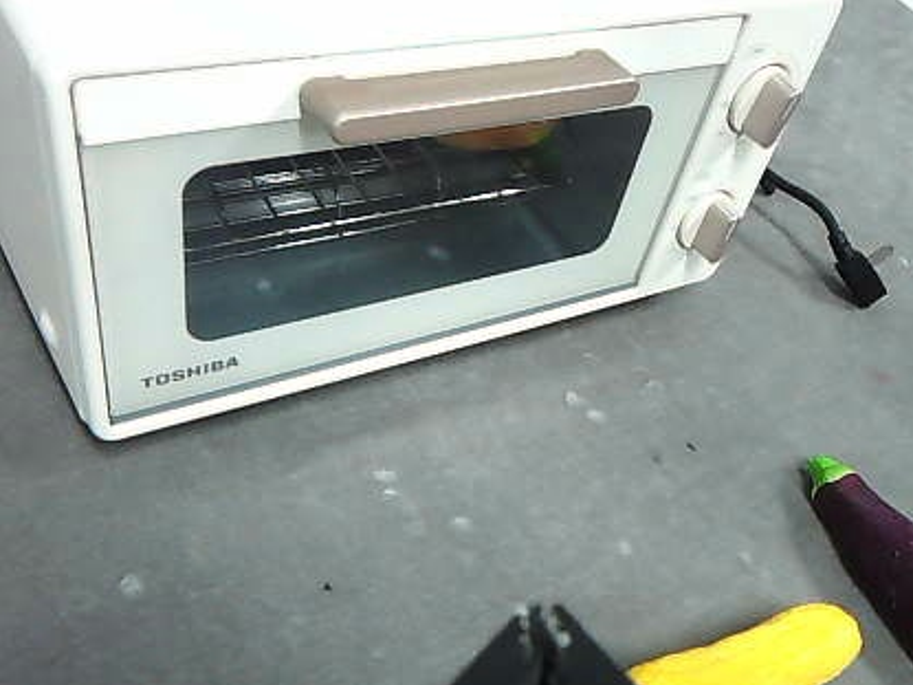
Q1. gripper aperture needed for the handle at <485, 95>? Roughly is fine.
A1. 2 centimeters

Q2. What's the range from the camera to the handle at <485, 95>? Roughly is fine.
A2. 37 centimeters

